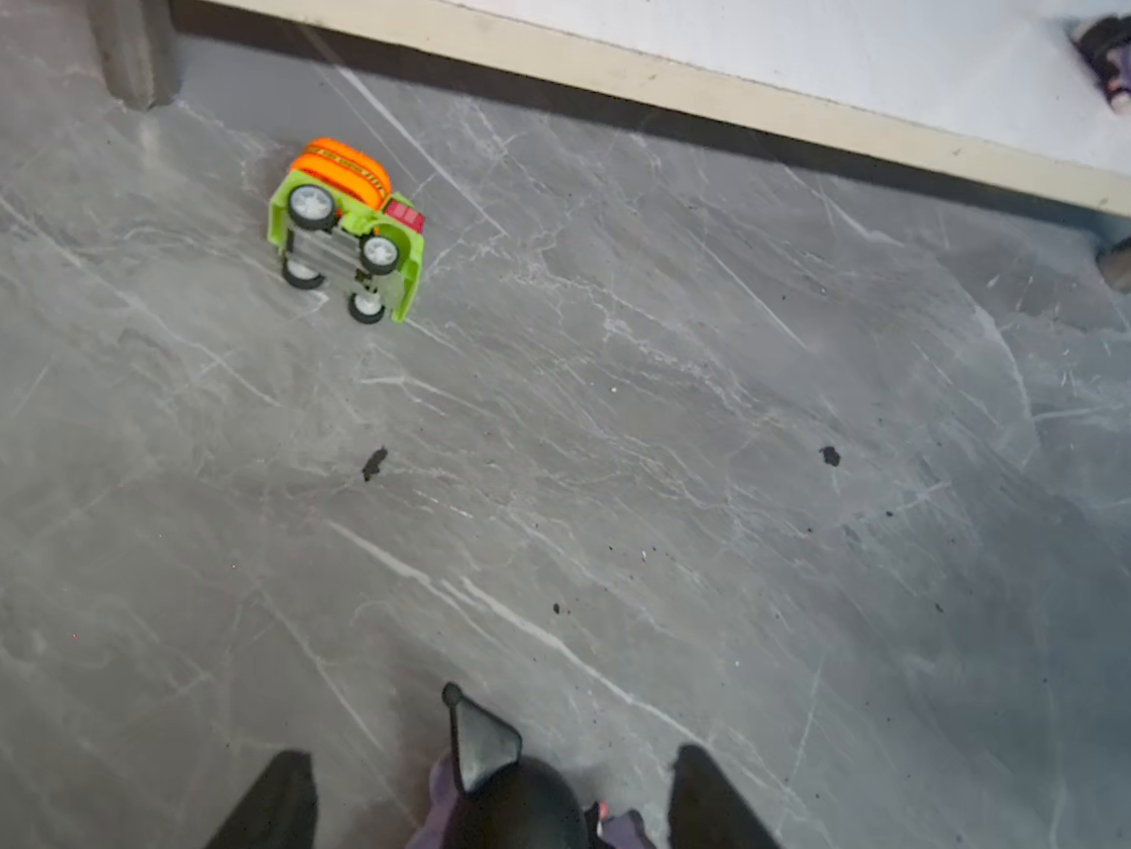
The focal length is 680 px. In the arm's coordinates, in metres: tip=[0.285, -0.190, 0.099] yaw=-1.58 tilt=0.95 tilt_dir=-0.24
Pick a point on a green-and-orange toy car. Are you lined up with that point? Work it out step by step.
Green-and-orange toy car: at (343, 230)
Spot straight below the gripper: (373, 772)
Gap right in the picture: about -0.023 m
Gap up in the picture: about 0.129 m
Picture right, in the arm's axes = (cos(yaw), sin(yaw)) = (cos(-1.58), sin(-1.58)) = (-0.009, -1.000)
Picture up, in the arm's axes = (-sin(yaw), cos(yaw)) = (1.000, -0.009)
Move = gap right * picture right + gap up * picture up = -0.023 * (-0.009, -1.000) + 0.129 * (1.000, -0.009) = (0.129, 0.022) m
New position = tip + move = (0.285, -0.190) + (0.129, 0.022) = (0.414, -0.168) m
Length of the move = sqrt(0.129^2 + 0.022^2) = 0.131 m
Lined up (within 0.02 m)? 0.131 >= 0.02, so no
